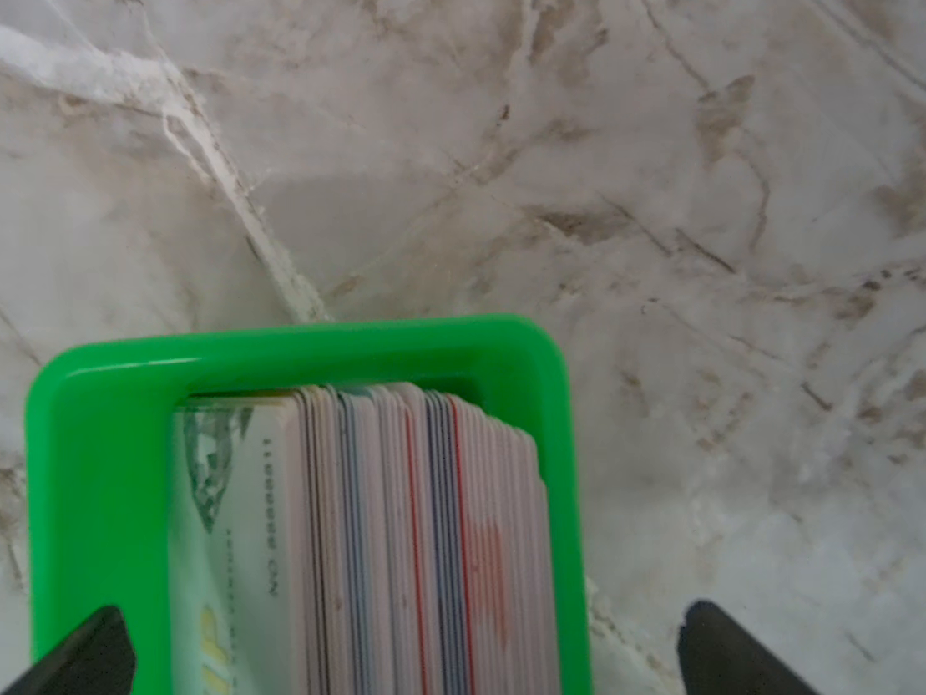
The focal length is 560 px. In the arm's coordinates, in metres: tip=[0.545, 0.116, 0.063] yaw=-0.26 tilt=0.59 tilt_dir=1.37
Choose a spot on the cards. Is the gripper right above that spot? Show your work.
Cards: at (398, 599)
Going straight down, the gripper lands at: (412, 628)
Offset right in the picture ~ -0.002 m
Offset up in the picture ~ 0.005 m
Picture right, in the arm's axes = (cos(yaw), sin(yaw)) = (cos(-0.26), sin(-0.26)) = (0.966, -0.257)
Picture up, in the arm's axes = (-sin(yaw), cos(yaw)) = (0.257, 0.966)
Move = offset right * picture right + offset up * picture up = -0.002 * (0.966, -0.257) + 0.005 * (0.257, 0.966) = (-0.001, 0.005) m
Target = tip + move = (0.545, 0.116) + (-0.001, 0.005) = (0.544, 0.121) m
Distance to move = sqrt((-0.001)**2 + 0.005**2) = 0.005 m
Lined up (within 0.02 m)? 0.005 < 0.02, so yes
